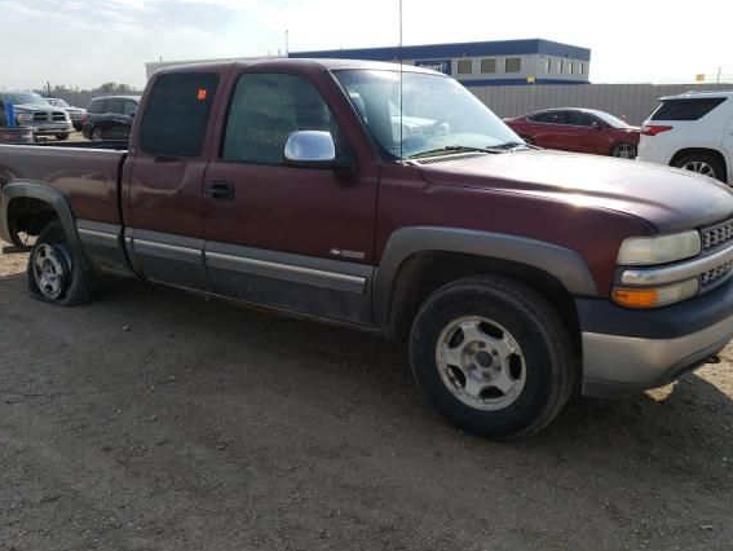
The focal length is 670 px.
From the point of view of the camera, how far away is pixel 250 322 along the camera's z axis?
5.17m

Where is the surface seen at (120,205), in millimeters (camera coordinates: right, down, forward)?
(-1746, -501, 4786)

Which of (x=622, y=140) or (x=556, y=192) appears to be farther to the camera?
(x=622, y=140)

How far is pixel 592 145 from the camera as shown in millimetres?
15035

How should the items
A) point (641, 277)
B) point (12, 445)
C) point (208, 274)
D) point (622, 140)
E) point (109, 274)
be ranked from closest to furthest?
point (641, 277), point (12, 445), point (208, 274), point (109, 274), point (622, 140)

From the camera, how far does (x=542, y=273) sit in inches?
125

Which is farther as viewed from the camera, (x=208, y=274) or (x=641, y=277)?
(x=208, y=274)

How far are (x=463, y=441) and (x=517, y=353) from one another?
57 centimetres

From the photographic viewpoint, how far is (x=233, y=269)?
4.17 m

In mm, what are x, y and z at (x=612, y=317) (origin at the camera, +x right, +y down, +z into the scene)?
(1047, 179, 2887)

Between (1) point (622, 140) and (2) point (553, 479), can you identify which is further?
(1) point (622, 140)

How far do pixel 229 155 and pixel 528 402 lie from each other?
2305 millimetres

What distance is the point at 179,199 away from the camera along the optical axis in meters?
4.36

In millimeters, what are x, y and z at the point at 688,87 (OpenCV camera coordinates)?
(11004, -6430, 23225)

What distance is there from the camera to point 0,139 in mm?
6577

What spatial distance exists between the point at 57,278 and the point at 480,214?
398cm

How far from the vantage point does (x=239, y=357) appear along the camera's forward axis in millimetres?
4524

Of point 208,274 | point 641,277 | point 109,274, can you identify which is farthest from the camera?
point 109,274

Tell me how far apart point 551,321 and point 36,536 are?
7.72 feet

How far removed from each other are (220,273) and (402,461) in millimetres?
1746

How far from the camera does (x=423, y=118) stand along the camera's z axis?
157 inches

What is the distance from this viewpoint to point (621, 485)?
3.04 m

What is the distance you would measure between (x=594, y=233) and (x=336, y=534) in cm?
164
